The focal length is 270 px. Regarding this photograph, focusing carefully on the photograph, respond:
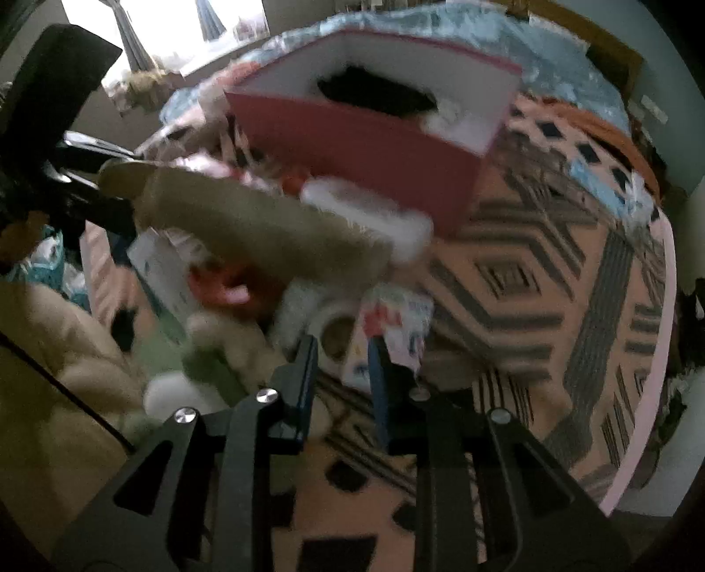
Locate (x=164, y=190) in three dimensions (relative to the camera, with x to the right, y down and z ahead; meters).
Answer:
(-0.093, -0.045, 0.115)

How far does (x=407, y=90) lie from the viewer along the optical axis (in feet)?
0.942

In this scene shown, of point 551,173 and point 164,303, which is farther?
point 551,173

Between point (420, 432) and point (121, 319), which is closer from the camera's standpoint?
point (420, 432)

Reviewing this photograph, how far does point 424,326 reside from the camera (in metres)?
0.174

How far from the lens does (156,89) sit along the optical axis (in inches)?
47.38

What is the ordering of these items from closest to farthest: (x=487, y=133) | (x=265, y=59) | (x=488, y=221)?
1. (x=488, y=221)
2. (x=487, y=133)
3. (x=265, y=59)

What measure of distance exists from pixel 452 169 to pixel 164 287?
241 mm

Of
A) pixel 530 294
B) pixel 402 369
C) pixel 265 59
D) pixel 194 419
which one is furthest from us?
pixel 265 59

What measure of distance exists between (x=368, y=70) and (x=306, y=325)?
39.2cm

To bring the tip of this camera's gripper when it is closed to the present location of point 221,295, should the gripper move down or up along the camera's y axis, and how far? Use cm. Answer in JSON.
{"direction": "up", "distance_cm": 2.4}

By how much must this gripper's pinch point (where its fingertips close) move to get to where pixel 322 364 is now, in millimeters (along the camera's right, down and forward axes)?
(-15, 27, 57)

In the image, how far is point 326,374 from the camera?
19.1 centimetres

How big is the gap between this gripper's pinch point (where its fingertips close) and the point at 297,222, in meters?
0.066

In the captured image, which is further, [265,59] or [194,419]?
[265,59]

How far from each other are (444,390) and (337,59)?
452 millimetres

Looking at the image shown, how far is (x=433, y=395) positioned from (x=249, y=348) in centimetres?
11.9

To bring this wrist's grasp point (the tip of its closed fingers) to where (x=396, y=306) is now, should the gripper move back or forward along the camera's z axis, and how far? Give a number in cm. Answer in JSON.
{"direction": "forward", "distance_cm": 4.5}

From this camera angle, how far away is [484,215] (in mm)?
229

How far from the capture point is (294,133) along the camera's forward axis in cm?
23.1

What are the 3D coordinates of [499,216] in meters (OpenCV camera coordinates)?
(0.153, -0.058, 0.227)

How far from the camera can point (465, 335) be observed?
0.184 meters

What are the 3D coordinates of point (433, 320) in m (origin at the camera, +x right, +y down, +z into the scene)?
(0.069, 0.034, 0.193)

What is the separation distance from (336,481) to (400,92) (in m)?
0.415

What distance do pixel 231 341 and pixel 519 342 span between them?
8.29 inches

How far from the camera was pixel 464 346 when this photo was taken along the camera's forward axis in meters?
0.179

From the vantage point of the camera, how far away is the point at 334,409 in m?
0.181
